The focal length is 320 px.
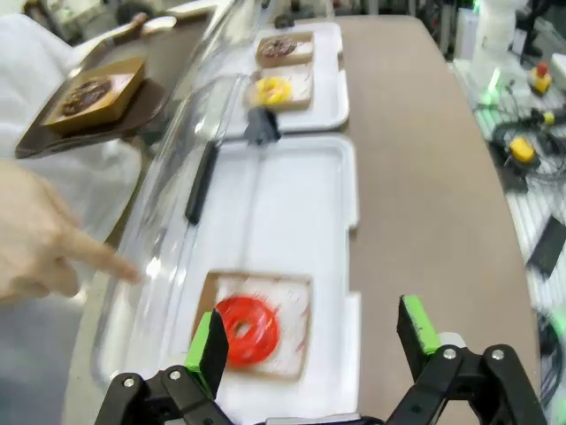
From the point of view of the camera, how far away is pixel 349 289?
403 mm

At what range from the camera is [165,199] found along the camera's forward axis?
0.296 metres

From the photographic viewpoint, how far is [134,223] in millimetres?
305

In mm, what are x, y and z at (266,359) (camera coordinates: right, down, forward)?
(-19, 174, 368)

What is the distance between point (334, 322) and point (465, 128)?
426mm

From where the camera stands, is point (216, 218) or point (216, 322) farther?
point (216, 218)

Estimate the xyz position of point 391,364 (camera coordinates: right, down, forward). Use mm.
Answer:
(132, 177, 343)

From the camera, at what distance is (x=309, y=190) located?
0.495m

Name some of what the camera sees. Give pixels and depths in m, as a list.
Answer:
- red donut [247, 329]: 0.368 m

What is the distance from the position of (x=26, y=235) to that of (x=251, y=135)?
1.343 feet

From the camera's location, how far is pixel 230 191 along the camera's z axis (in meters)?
0.526

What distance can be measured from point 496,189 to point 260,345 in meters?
0.426

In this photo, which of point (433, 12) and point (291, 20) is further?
point (433, 12)

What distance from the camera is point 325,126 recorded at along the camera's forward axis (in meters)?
0.541

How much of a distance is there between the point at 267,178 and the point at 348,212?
15.7 centimetres

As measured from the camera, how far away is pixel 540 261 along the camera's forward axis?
0.469 metres

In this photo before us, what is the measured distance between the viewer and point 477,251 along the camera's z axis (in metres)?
0.390

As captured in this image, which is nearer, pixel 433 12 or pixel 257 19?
pixel 257 19
